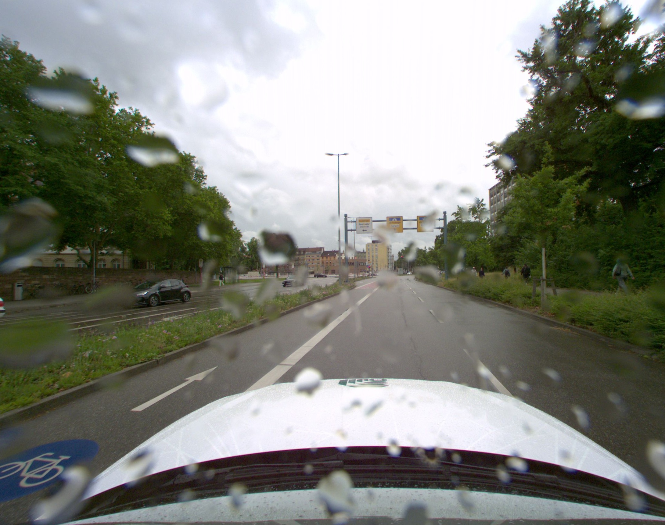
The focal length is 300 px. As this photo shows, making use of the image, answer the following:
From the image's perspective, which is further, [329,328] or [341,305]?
[341,305]

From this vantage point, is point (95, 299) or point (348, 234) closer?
point (95, 299)

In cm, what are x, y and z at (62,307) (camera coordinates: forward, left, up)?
(1876, 1556, -261)

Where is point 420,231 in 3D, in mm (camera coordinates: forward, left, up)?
(31034, -9573, 3272)

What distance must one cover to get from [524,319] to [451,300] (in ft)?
19.3

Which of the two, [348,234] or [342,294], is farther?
[348,234]

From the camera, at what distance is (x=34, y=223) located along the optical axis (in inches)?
776

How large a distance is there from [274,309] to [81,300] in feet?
62.3

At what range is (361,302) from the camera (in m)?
14.1

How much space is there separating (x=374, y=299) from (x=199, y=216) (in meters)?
22.9

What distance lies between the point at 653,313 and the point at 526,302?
19.5 feet

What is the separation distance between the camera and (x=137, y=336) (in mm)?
6412

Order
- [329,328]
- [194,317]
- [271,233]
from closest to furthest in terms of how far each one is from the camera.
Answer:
[329,328] < [194,317] < [271,233]

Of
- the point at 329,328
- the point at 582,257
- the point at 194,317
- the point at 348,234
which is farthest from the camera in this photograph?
the point at 348,234

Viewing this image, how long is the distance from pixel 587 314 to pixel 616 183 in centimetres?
1581

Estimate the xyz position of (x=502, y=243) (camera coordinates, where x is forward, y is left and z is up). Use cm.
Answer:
(3983, -2423, 266)

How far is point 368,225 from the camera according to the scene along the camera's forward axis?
3184cm

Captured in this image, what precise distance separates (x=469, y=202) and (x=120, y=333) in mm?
61046

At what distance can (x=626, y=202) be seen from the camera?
16944 millimetres

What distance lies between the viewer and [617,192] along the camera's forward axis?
16.0m

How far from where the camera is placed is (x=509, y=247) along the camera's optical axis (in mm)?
40162

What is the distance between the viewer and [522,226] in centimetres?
1012

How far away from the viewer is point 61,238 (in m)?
26.0
